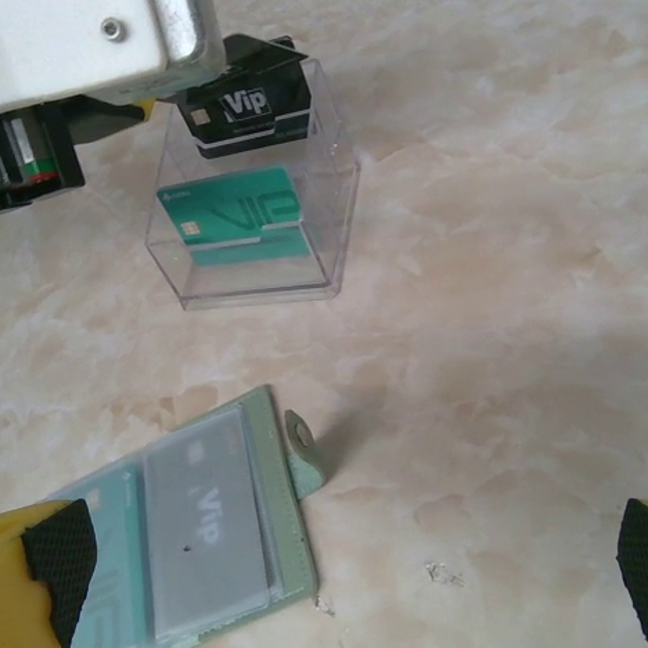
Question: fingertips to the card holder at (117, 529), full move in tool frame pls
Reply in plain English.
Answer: Along the gripper's own axes, the card holder at (117, 529) is offset from the fingertips by 118 millimetres to the left, 138 millimetres down and 129 millimetres forward.

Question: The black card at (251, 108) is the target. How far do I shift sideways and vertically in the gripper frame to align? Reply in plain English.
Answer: Aligning the claw with the black card at (251, 108) in the end effector's frame takes 60 millimetres to the left and 46 millimetres up.

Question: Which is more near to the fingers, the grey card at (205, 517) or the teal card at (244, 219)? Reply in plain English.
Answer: Out of the grey card at (205, 517) and the teal card at (244, 219), the TCP is closer to the grey card.

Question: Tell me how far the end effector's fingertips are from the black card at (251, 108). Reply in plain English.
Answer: The gap from the gripper tips to the black card at (251, 108) is around 284 millimetres.

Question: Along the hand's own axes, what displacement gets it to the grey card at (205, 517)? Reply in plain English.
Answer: The hand-frame displacement from the fingertips to the grey card at (205, 517) is 70 millimetres to the left, 122 millimetres down and 122 millimetres forward.

